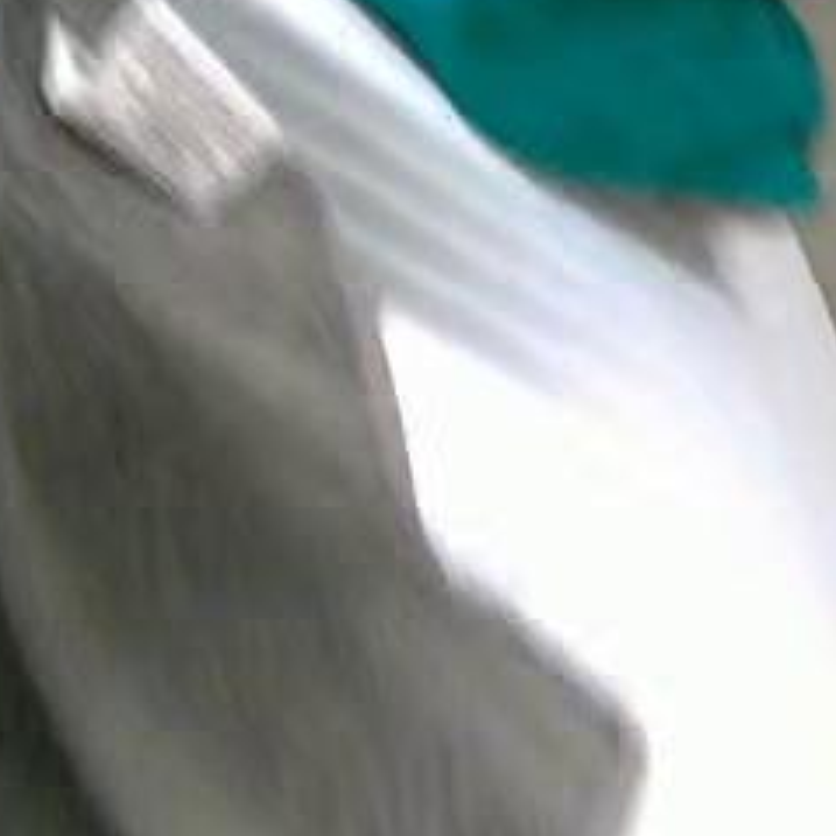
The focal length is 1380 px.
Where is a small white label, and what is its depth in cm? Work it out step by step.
Location: (155, 99)
Opposite edges: (98, 47), (241, 191)
Apparent size = sqrt((241 - 98)**2 + (191 - 47)**2) = 203 px
Physical size ~ 4.6 cm
Depth = focal length * physical size / apparent size = 1380 * 4.6 / 203 = 31.3 cm
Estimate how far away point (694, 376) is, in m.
0.549
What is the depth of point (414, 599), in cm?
31.3
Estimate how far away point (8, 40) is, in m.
0.296
